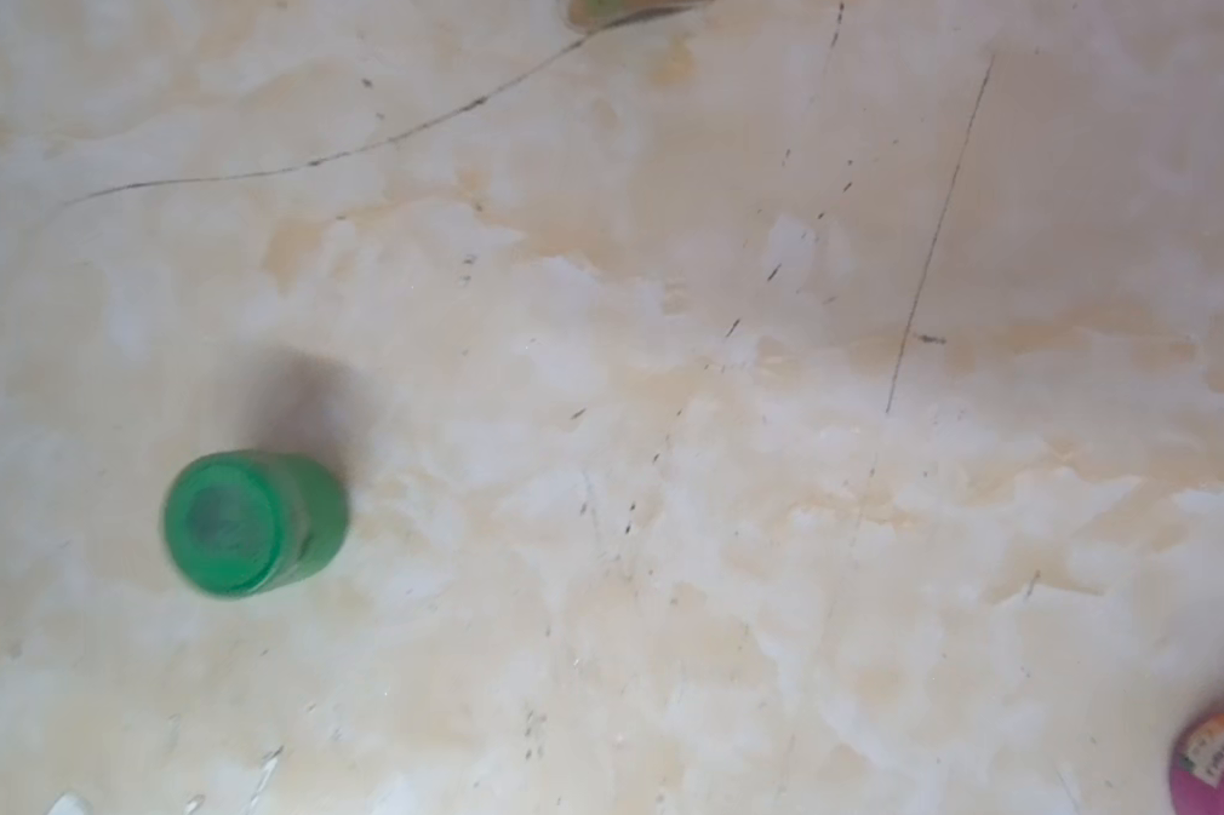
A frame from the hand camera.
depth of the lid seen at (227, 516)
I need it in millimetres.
194 mm
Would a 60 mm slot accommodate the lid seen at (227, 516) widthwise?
Yes
